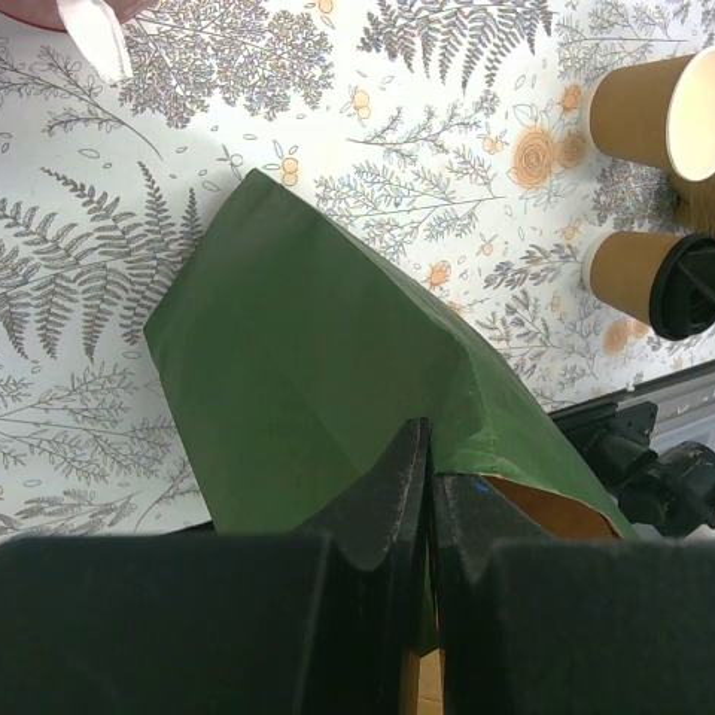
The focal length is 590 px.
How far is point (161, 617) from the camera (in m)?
0.030
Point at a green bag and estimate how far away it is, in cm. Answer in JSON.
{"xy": [298, 346], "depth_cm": 20.8}
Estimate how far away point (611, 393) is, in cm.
62.4
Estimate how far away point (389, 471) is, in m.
0.105
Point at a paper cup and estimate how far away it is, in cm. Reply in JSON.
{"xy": [669, 115], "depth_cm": 38.4}
